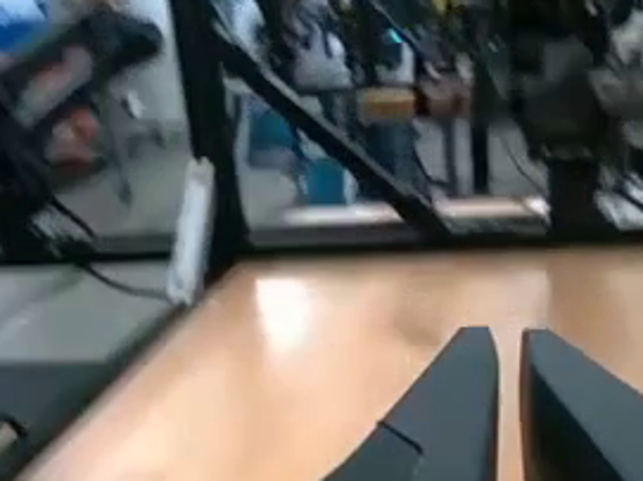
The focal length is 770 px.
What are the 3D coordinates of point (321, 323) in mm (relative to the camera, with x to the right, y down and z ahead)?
(2, 65, 609)

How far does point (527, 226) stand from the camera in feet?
2.46

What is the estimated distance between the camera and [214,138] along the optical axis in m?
0.81

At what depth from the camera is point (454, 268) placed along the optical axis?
0.69 meters

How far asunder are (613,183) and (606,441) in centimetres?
71.0

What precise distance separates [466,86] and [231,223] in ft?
1.06

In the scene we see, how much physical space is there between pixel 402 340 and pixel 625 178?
0.32 m

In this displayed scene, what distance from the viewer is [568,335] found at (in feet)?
1.74

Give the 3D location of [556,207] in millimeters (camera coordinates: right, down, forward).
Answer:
(231, -33, 727)

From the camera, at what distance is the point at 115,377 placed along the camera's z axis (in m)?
0.57

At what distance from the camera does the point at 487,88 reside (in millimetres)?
571

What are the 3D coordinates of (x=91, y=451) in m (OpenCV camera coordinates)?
(-0.132, 0.123, 0.469)

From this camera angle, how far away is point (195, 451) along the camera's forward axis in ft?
1.48

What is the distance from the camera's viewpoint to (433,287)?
64.9cm

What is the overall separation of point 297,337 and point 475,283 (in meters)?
0.17

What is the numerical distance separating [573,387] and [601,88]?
0.51m

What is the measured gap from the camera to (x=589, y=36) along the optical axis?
0.55 m

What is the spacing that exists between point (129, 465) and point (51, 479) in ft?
0.14
